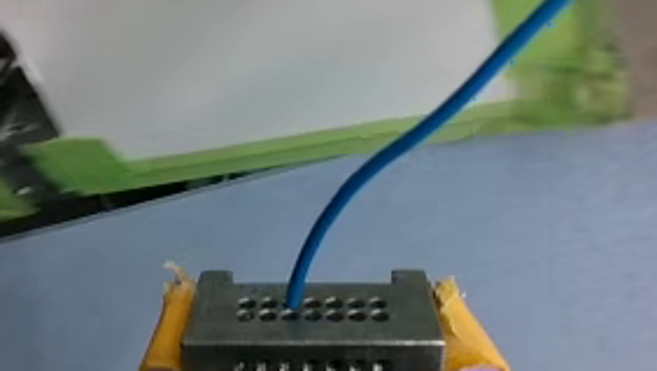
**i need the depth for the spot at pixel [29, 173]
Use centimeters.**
About 46.4 centimeters.

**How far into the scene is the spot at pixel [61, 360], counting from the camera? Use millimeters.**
About 553 millimeters.

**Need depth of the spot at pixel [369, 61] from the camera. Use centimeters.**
About 34.6 centimeters.

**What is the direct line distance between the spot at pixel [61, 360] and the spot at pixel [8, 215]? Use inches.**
About 5.4 inches.

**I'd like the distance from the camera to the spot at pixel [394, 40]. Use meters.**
About 0.333 meters.

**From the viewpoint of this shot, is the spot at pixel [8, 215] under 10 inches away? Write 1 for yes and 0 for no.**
0

